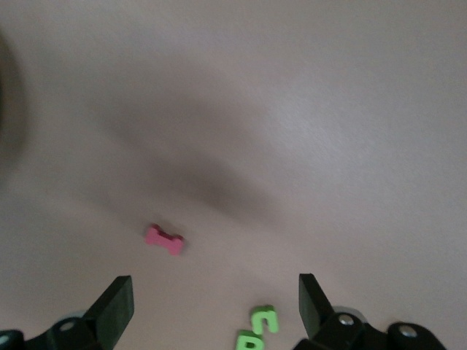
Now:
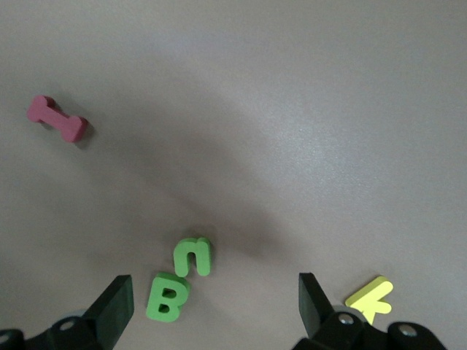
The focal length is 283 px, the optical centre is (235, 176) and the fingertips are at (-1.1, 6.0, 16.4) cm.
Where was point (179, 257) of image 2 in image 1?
[255, 322]
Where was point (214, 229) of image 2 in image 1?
[277, 299]
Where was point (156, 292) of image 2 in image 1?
[240, 344]
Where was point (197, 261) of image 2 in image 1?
[268, 323]
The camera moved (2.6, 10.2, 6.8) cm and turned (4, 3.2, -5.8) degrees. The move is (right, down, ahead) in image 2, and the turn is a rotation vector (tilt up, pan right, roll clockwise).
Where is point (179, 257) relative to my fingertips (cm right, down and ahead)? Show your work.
Same point in image 1: (255, 322)
Lens distortion: small
Corrected for the turn = (255, 322) rotated by (-4, -3.2, 5.8) degrees = (223, 348)
Shift in y = 348 − 257 = 91 px
Pixels from centre = 348 − 176 = 172 px
Depth = (focal length × move down − pixels from centre × move ahead) / shift = (283 × 10.2 − 172 × 6.8) / 91 = (2886.6 − 1169.6) / 91 = 1717 / 91 = 18.9 cm
Right of the camera = (x − centre x) × depth / focal length = (179 − 235) × 18.9 / 283 = -3.7 cm
Down from the camera = (y − centre y) × depth / focal length = (257 − 176) × 18.9 / 283 = 5.4 cm
From the fingertips = (right, down, depth) − fingertips = (-3.7, 5.4, 18.9) − (-1.1, 6.0, 16.4) = (-2.6, -0.6, 2.5) cm
Would the fingertips close on that exact spot? no
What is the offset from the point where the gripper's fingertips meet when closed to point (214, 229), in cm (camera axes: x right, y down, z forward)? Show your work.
Same point in image 1: (277, 299)
Lens distortion: small
Corrected for the turn = (277, 299) rotated by (-4, -3.2, 5.8) degrees = (248, 325)
Shift in y = 325 − 229 = 96 px
Pixels from centre = 325 − 176 = 149 px
Depth = (focal length × move down − pixels from centre × move ahead) / shift = (283 × 10.2 − 149 × 6.8) / 96 = (2886.6 − 1013.2) / 96 = 1873.4 / 96 = 19.5 cm
Right of the camera = (x − centre x) × depth / focal length = (214 − 235) × 19.5 / 283 = -1.4 cm
Down from the camera = (y − centre y) × depth / focal length = (229 − 176) × 19.5 / 283 = 3.7 cm
From the fingertips = (right, down, depth) − fingertips = (-1.4, 3.7, 19.5) − (-1.1, 6.0, 16.4) = (-0.3, -2.3, 3.1) cm
Would the fingertips close on that exact spot? no
